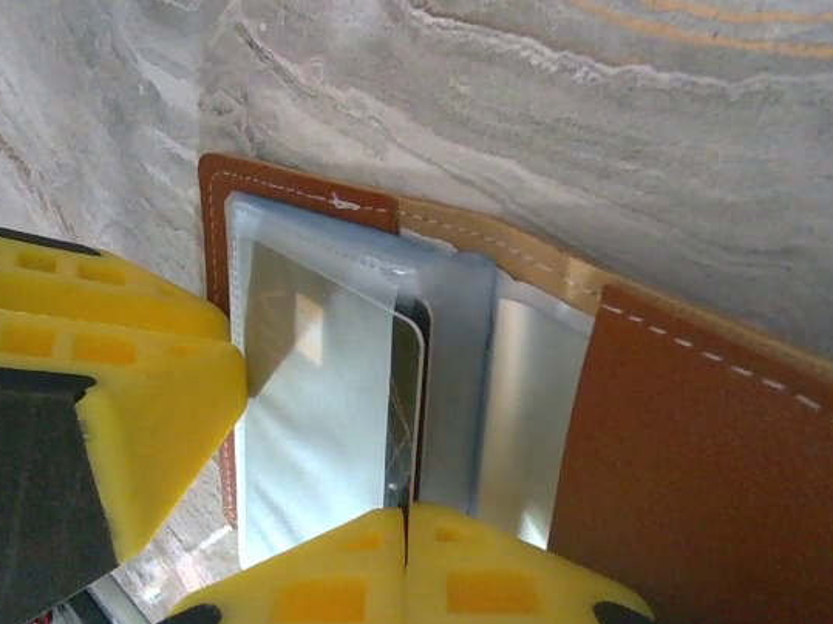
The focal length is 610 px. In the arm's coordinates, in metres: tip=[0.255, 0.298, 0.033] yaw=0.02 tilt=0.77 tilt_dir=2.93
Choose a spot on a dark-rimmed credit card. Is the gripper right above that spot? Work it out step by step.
Dark-rimmed credit card: at (405, 403)
Where the gripper would land: (454, 504)
Gap right in the image: about -0.001 m
Gap up in the image: about 0.022 m
Image right, in the arm's axes = (cos(yaw), sin(yaw)) = (cos(0.02), sin(0.02)) = (1.000, 0.020)
Image up, in the arm's axes = (-sin(yaw), cos(yaw)) = (-0.020, 1.000)
Move = gap right * image right + gap up * image up = -0.001 * (1.000, 0.020) + 0.022 * (-0.020, 1.000) = (-0.001, 0.022) m
Goal = tip + move = (0.255, 0.298) + (-0.001, 0.022) = (0.254, 0.320) m
Length of the move = sqrt((-0.001)^2 + 0.022^2) = 0.022 m
Lined up (within 0.02 m)? 0.022 >= 0.02, so no
